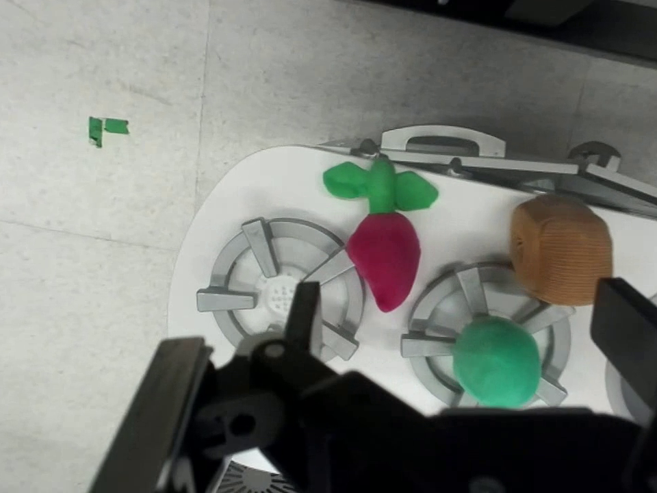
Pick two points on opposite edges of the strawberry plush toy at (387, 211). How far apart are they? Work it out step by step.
True span ≈ 9.9 cm
Edge pixels: (372, 163), (412, 284)
Apparent span = √((412 − 372)² + (284 − 163)²) = 127 px
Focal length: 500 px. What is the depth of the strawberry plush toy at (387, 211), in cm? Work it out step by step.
Depth = focal length × true span ÷ apparent span = 500 × 9.9 ÷ 127 = 39.0 cm
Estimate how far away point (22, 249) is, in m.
0.948
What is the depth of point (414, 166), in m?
0.423
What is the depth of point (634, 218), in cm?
37.9
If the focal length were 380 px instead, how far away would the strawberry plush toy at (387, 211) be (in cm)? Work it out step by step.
Depth = focal length × true span ÷ apparent span = 380 × 9.9 ÷ 127 = 29.6 cm
